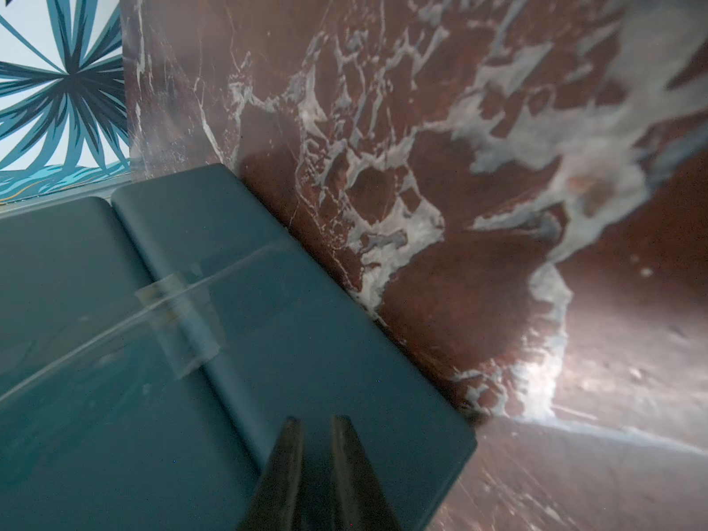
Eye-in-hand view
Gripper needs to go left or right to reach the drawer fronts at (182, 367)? left
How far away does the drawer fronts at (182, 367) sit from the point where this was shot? 11.5 centimeters
